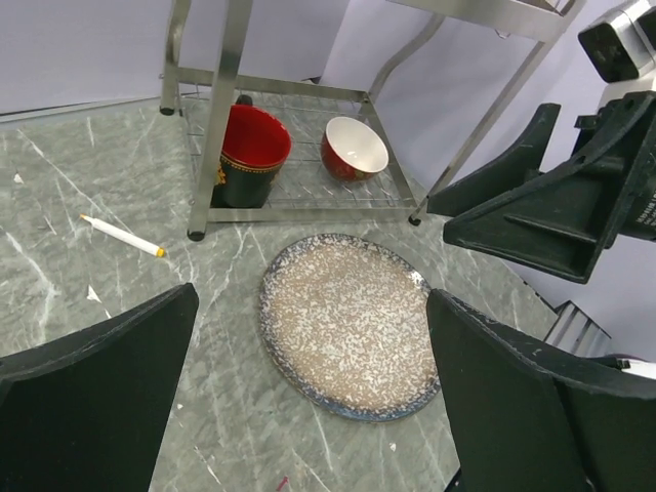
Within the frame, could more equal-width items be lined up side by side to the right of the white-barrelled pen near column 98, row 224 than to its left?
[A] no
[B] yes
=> [B]
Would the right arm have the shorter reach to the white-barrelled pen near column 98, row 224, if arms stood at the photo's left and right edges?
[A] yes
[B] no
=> [B]
